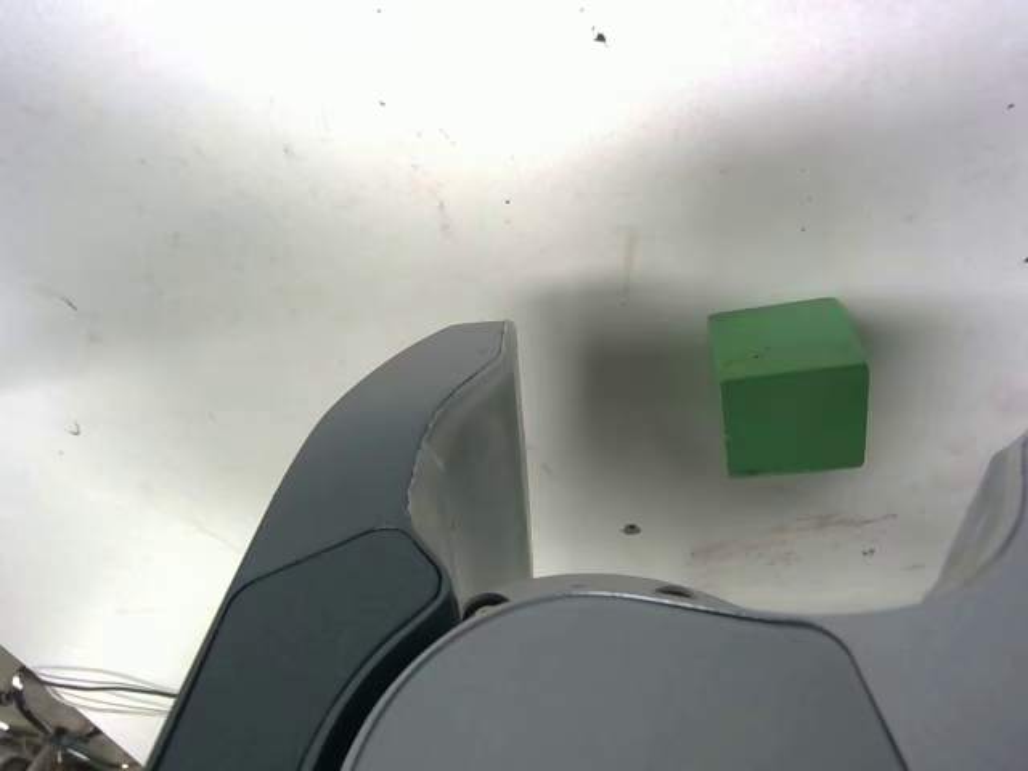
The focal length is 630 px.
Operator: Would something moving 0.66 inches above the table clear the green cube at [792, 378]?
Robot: nope
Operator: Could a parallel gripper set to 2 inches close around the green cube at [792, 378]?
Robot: yep
